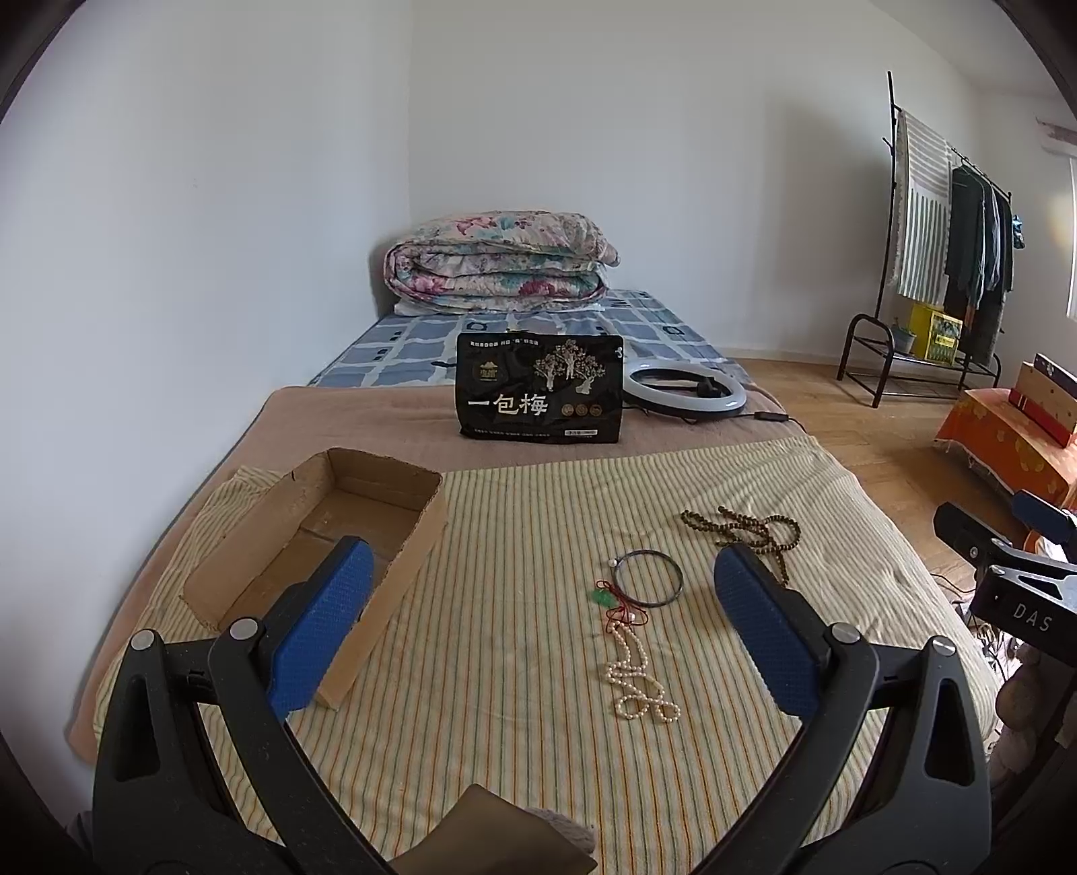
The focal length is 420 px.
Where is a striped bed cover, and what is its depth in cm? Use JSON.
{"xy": [480, 684], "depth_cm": 27.7}
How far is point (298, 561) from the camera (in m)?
0.363
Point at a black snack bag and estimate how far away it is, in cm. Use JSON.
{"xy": [522, 384], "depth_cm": 58.0}
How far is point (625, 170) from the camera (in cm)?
149.4
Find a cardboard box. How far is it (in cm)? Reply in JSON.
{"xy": [390, 503], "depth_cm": 45.0}
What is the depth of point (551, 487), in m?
0.502
